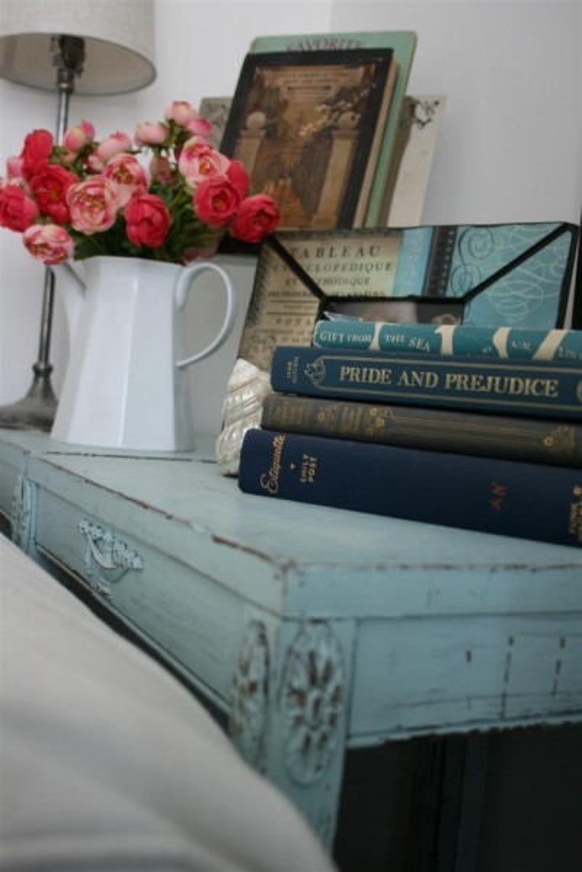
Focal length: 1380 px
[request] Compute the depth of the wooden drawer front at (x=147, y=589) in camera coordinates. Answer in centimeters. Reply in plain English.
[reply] The wooden drawer front at (x=147, y=589) has a depth from the camera of 107.9 centimeters.
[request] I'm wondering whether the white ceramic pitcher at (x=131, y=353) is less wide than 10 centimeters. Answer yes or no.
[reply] no
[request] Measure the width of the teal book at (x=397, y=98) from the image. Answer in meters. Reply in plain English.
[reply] The real width of the teal book at (x=397, y=98) is roughly 0.226 meters.
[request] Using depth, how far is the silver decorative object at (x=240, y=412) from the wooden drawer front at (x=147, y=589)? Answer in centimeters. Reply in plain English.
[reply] The 3D distance between the silver decorative object at (x=240, y=412) and the wooden drawer front at (x=147, y=589) comes to 26.5 centimeters.
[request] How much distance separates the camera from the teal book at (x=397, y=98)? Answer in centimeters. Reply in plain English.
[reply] Along the camera's viewing axis, the teal book at (x=397, y=98) is 159.3 centimeters out.
